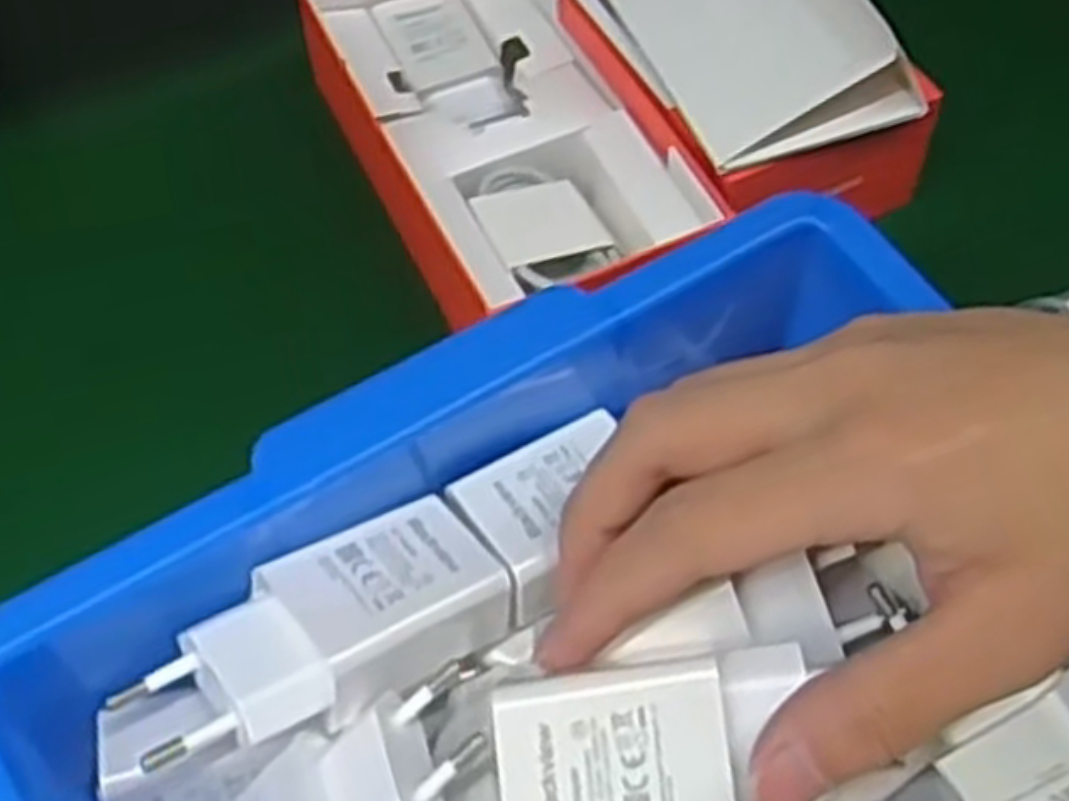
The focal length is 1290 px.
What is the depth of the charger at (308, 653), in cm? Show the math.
Opposite edges: (109, 712), (491, 552)
Real span ≈ 9.3 cm
Span in pixels = √((491 - 109)² + (712 - 552)²) = 414 px
Distance from the camera = focal length × real span / span in pixels = 1290 × 9.3 / 414 = 29.0 cm
